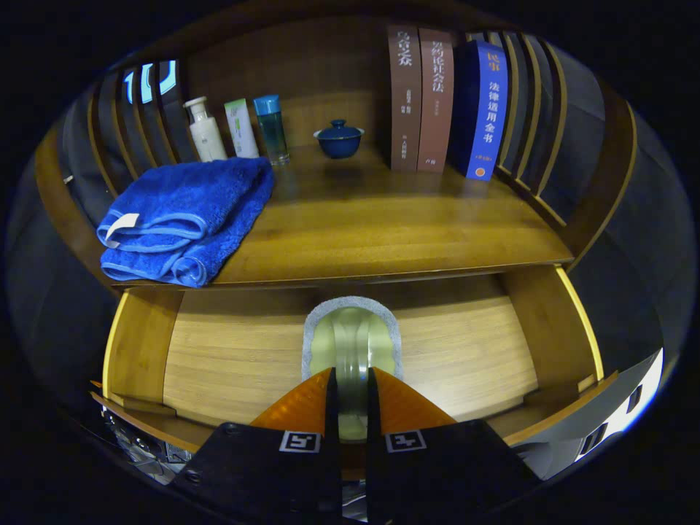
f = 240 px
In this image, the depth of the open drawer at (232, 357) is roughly 242 mm.
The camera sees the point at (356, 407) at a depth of 110 mm.
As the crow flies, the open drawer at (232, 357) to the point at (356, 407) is 201 mm.
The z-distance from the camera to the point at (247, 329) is 268 mm.
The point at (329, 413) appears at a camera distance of 80 mm.
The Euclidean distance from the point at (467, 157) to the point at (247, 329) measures 381 mm.
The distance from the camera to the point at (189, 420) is 178 mm.
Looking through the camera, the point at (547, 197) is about 207 mm away.
